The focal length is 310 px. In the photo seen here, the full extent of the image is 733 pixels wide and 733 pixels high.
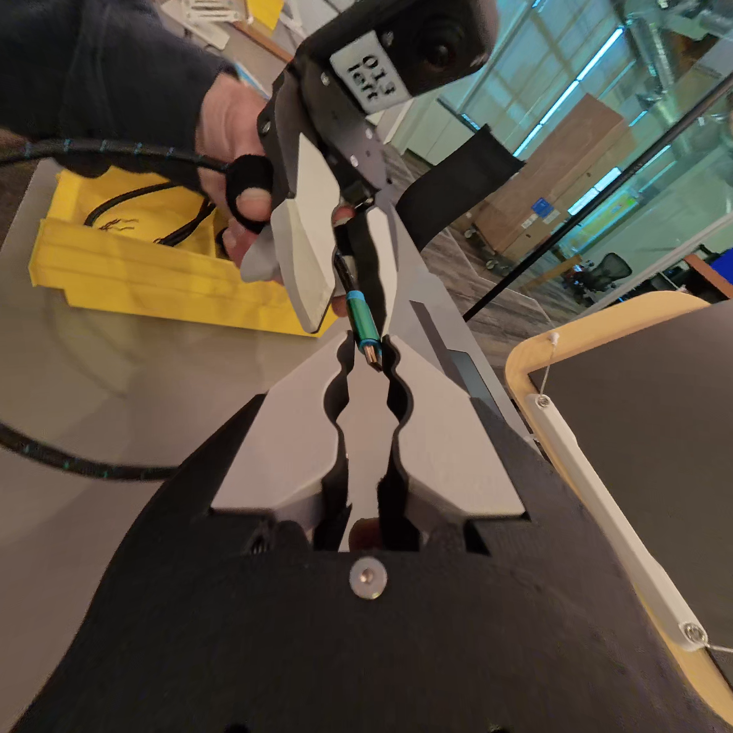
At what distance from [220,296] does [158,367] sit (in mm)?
93

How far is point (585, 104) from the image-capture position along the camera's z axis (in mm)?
2952

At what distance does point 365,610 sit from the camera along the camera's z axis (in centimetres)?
4.6

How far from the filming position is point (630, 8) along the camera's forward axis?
149.63 inches

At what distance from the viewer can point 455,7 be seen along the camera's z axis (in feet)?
0.426

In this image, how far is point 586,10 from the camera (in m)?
4.148

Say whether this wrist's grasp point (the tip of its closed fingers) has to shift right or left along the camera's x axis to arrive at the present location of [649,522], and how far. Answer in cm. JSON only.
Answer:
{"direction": "right", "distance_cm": 24.1}

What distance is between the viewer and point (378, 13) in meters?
0.141

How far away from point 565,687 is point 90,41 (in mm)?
301

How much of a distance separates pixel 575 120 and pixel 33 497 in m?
4.377

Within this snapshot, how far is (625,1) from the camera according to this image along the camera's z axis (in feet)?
12.447

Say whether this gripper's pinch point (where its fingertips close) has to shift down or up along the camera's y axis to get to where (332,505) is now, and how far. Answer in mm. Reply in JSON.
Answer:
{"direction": "down", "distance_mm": 49}

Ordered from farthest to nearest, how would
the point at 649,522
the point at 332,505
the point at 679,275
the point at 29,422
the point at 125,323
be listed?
the point at 679,275 > the point at 125,323 > the point at 649,522 > the point at 29,422 > the point at 332,505

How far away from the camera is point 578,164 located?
9.642 feet

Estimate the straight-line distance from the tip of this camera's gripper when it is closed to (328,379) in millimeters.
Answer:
56

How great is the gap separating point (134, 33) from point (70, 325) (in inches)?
9.14

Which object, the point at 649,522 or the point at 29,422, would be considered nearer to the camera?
the point at 29,422

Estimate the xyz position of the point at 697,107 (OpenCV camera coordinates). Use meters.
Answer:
(1.311, -1.024, 1.217)

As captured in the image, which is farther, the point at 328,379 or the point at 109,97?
the point at 109,97

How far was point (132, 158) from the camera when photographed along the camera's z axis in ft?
0.614

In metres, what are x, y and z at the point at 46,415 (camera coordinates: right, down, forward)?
(-0.245, 0.038, 0.236)

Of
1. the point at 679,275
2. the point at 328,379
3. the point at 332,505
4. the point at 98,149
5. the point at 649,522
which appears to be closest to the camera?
the point at 332,505

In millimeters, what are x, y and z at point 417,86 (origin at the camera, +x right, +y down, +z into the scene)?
(28, -153, 168)

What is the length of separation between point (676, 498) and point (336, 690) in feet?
1.189

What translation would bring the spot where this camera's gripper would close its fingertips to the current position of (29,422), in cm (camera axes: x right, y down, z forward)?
(-25.0, 5.7, 7.5)

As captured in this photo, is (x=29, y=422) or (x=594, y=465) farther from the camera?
(x=594, y=465)

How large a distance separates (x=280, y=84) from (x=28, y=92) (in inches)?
6.15
